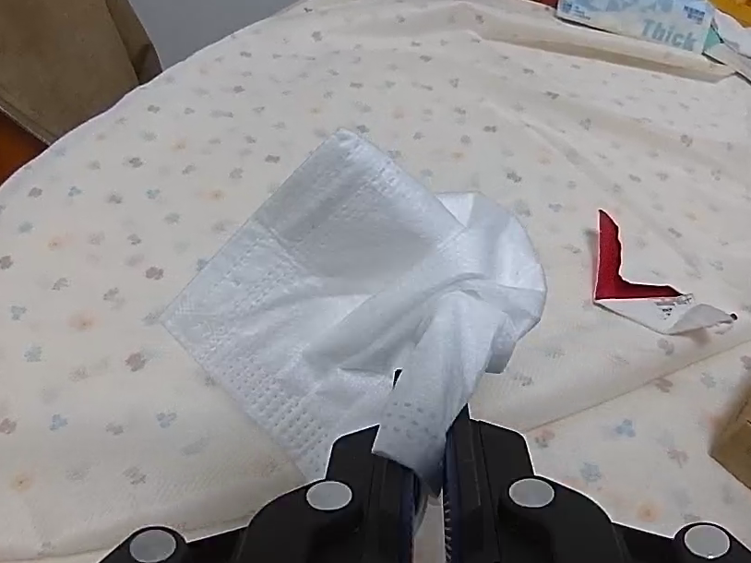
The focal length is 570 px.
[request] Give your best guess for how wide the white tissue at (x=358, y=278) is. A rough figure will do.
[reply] approx. 69 mm
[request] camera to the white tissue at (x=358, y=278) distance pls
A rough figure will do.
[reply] approx. 116 mm
